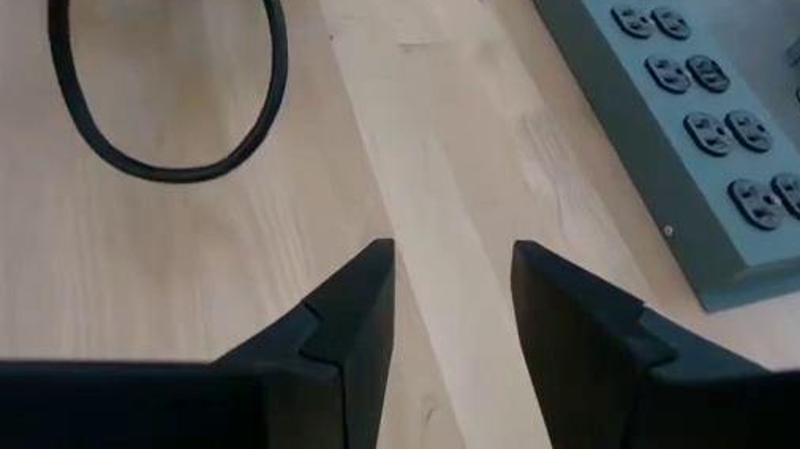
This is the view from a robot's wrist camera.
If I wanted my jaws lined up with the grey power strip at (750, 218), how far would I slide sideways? Roughly 7.1 inches to the right for the grey power strip at (750, 218).
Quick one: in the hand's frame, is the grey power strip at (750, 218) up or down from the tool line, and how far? The gripper's vertical error to the grey power strip at (750, 218), expressed in its own frame, is 2.8 inches down.
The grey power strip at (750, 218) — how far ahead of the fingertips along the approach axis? 6.4 inches in the pointing direction.
